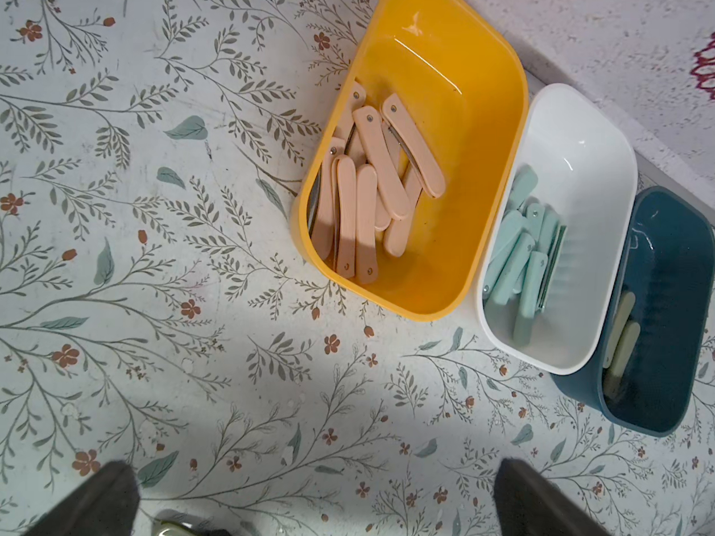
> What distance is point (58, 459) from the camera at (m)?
0.259m
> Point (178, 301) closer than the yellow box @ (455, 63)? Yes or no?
yes
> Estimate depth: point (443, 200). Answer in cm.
39.0cm
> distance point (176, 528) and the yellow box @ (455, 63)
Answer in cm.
45.2cm
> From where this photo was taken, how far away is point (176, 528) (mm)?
290mm
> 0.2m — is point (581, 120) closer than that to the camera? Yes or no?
no
